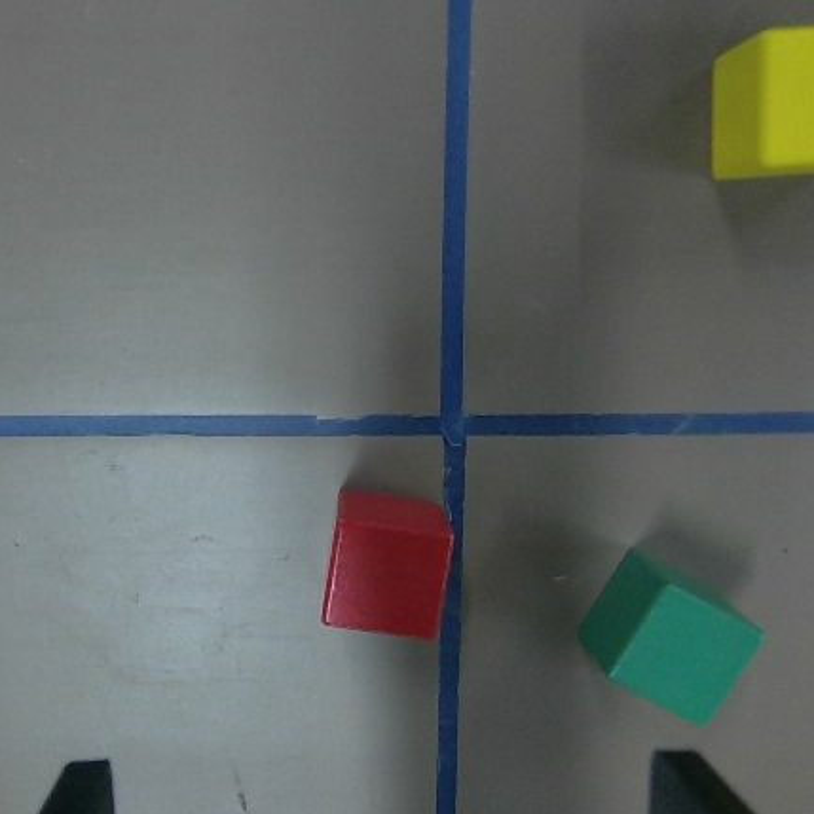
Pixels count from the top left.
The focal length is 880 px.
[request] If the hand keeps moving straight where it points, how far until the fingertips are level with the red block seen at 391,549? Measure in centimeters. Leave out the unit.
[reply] 20.5
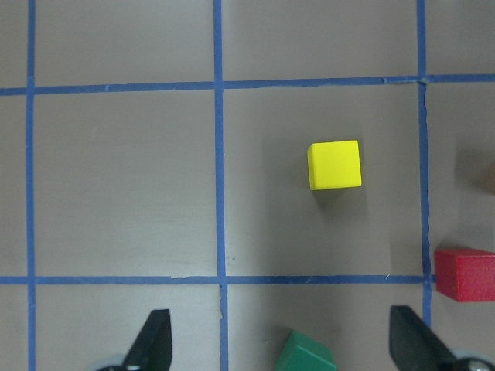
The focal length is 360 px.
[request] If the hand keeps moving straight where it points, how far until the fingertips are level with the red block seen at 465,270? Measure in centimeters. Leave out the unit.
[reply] 20.8
